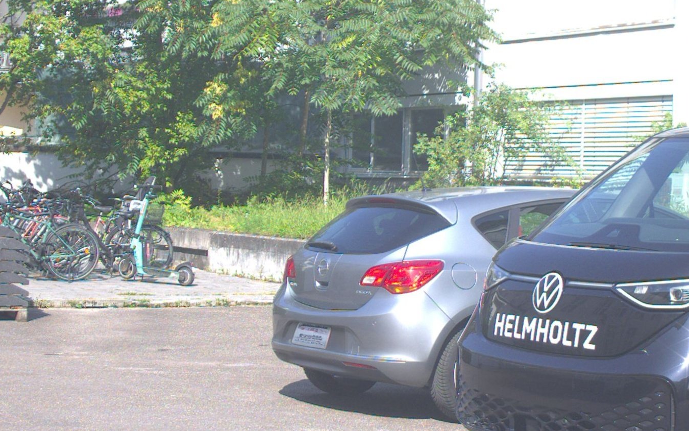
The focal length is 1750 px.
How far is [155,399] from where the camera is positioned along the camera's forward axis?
11648 millimetres

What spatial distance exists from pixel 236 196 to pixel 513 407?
2256cm

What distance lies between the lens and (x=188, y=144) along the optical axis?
27.9 metres

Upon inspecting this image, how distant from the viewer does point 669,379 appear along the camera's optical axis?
26.0ft

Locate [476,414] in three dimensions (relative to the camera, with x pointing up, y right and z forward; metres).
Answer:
(-1.01, 0.68, 8.94)

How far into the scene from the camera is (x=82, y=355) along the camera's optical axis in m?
14.8

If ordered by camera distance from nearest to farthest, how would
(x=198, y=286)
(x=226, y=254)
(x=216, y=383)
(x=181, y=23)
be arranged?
(x=216, y=383) → (x=198, y=286) → (x=226, y=254) → (x=181, y=23)

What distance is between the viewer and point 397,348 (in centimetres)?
1066

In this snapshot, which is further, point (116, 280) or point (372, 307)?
point (116, 280)

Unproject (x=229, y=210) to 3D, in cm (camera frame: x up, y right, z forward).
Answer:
(7, -174, 2662)

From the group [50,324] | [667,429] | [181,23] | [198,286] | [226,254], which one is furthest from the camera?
[181,23]

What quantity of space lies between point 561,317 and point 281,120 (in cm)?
1935

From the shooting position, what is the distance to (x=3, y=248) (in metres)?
17.4

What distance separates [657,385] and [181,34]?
734 inches

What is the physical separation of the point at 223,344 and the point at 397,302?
17.7 ft

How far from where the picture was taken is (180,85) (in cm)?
2643

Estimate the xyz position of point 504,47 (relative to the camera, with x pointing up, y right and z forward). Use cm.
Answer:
(269, 257, 2823)

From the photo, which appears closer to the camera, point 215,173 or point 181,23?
point 181,23

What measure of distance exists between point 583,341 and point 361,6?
57.5 feet

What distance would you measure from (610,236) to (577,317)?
687 millimetres

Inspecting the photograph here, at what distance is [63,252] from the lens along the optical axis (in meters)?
21.7

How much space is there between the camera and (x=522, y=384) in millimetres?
8573

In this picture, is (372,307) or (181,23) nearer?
(372,307)
